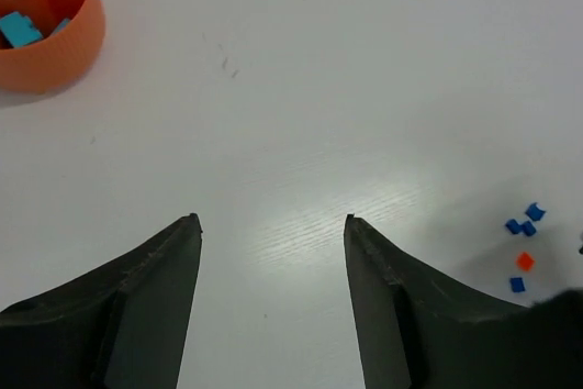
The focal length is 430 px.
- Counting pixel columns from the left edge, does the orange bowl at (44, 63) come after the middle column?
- No
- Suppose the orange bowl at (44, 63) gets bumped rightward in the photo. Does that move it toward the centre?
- Yes
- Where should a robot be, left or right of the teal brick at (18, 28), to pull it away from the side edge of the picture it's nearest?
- Right
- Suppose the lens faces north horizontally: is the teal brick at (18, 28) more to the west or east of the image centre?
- West
